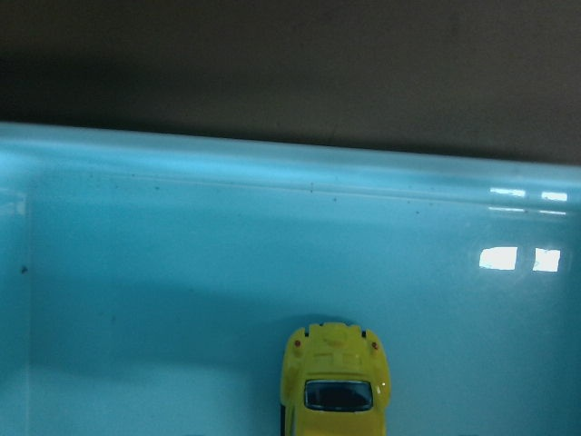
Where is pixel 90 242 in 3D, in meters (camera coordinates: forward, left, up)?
(0.196, 0.094, -0.012)

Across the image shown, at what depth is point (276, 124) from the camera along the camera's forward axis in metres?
0.192

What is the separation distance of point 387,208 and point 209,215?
0.082 metres

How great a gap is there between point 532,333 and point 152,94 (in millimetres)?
209

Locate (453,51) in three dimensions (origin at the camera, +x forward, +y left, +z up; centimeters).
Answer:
(18.8, -7.2, 7.4)

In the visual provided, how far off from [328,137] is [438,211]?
0.200 ft

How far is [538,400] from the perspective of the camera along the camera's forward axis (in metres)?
0.201

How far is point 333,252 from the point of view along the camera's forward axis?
0.196 meters

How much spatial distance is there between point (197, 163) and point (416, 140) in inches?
3.94

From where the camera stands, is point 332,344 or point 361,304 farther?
point 361,304

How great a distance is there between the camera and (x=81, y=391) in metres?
0.202

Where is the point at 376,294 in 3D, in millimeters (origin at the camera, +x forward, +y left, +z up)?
(197, -40, -37)

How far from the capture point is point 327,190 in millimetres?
193

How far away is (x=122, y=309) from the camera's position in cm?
19.9

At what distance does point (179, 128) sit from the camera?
0.630 feet

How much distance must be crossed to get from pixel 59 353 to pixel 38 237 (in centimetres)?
5.7

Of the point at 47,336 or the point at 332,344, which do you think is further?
the point at 47,336

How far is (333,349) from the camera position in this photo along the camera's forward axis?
171mm

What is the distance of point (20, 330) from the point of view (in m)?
0.197

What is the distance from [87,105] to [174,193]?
5.6cm
